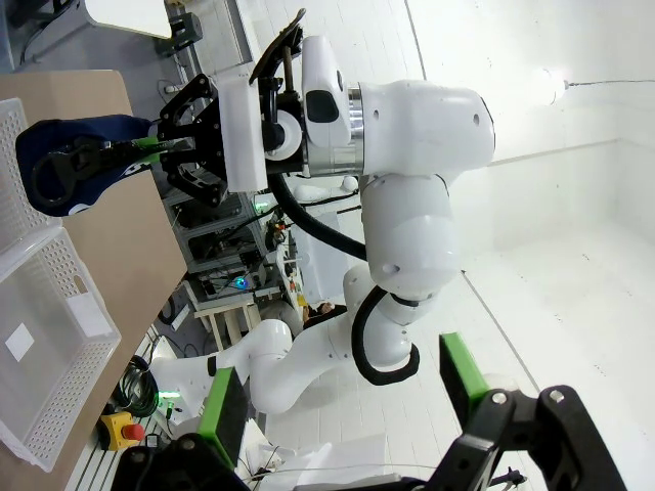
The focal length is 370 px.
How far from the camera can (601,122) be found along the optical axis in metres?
3.363

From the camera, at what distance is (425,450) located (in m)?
2.114

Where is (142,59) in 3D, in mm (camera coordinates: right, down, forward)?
(-1515, -1563, 2480)

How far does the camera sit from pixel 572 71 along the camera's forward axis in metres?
3.164

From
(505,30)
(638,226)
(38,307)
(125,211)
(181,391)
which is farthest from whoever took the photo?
(638,226)

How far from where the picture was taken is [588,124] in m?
3.397

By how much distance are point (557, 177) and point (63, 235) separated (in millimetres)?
4526

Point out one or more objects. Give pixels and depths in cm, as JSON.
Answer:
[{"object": "pouch", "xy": [43, 141], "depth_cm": 25.7}]

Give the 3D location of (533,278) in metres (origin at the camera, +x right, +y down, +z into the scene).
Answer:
(2.099, 0.278, 3.411)

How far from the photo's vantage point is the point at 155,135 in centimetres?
32.9

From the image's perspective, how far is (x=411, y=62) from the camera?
3.311m

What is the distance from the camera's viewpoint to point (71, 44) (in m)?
1.596

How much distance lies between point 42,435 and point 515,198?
14.356 feet

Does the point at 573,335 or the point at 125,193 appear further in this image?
the point at 573,335

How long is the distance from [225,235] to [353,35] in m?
2.301

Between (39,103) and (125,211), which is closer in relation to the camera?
(39,103)

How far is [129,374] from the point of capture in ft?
2.596

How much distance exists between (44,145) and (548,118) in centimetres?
436.8
